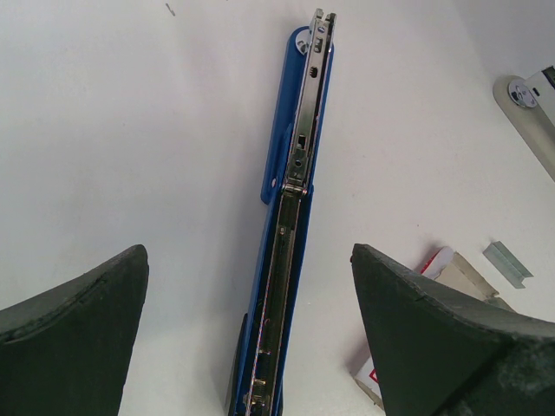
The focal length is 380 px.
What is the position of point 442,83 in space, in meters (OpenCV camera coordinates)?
(0.138, -0.105, 0.322)

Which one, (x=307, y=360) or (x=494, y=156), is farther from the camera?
(x=494, y=156)

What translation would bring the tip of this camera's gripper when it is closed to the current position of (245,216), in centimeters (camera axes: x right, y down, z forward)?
(-1.0, -1.3, 9.4)

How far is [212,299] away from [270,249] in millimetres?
47

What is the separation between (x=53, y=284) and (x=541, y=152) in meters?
0.37

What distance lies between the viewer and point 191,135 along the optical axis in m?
0.25

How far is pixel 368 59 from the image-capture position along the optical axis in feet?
1.02

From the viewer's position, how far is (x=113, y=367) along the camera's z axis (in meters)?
0.11

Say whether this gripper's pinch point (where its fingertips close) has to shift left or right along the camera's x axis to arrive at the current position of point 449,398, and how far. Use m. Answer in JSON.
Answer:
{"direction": "right", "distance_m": 0.047}

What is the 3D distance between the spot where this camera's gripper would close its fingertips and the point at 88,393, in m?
0.07

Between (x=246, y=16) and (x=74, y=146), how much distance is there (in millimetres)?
166

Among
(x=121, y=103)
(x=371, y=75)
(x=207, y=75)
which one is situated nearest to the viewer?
(x=121, y=103)

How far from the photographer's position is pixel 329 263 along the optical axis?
24.7 cm

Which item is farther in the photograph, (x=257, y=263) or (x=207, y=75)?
(x=207, y=75)

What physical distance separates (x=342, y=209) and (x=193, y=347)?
0.433 feet

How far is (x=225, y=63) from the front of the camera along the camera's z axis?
10.86 inches

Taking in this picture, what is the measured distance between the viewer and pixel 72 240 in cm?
21.2

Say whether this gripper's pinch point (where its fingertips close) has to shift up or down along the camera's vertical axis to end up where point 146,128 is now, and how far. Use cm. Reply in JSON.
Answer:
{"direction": "up", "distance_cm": 7.1}

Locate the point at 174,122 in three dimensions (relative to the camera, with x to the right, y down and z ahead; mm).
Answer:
(-70, -58, 251)

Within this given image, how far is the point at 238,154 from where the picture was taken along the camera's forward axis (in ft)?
0.84

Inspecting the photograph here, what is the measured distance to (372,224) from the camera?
26.4 centimetres

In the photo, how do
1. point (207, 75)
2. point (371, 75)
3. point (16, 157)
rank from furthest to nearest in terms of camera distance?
point (371, 75), point (207, 75), point (16, 157)

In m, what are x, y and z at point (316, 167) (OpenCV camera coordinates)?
(0.027, -0.028, 0.267)

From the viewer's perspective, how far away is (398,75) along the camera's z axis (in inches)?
12.33

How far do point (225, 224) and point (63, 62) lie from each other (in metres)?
0.16

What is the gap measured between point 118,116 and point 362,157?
0.570 feet

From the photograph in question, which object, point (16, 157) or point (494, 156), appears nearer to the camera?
point (16, 157)
